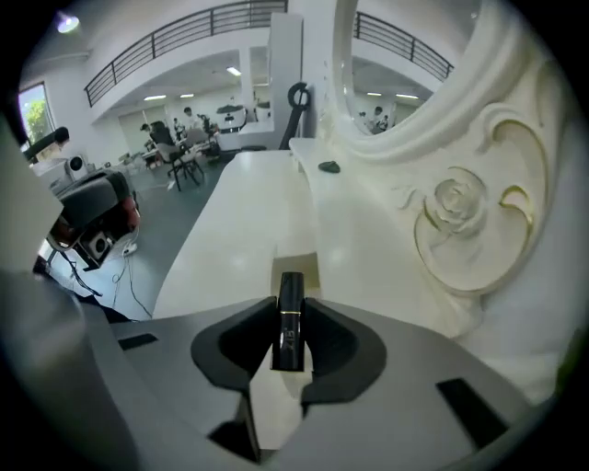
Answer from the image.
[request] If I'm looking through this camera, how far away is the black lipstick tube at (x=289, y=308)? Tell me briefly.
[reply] Close to 9.9 cm.
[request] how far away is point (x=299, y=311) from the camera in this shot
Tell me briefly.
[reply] Looks like 9.7 cm.
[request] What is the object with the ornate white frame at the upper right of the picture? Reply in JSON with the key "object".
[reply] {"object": "mirror"}
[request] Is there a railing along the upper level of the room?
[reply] Yes, a dark railing runs along the upper level.
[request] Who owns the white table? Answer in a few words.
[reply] Can't tell from the photo.
